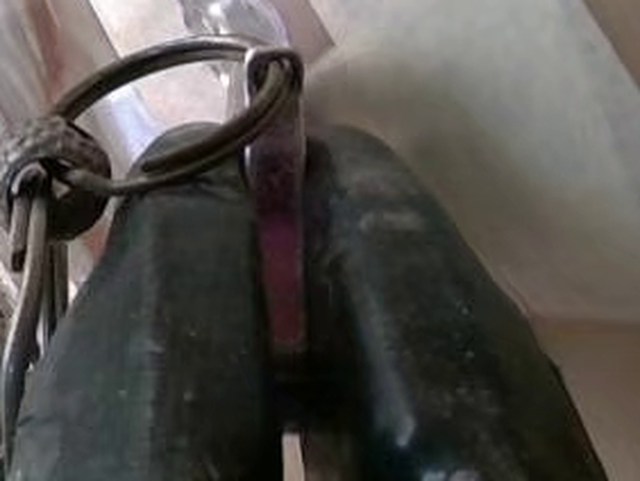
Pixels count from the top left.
estimated 3D distance, the surface at 85,298 to the surface at 473,39: 41 mm
the surface at 473,39 depth (from camera): 82 mm
the surface at 618,69–the surface at 611,5 distance: 5 mm
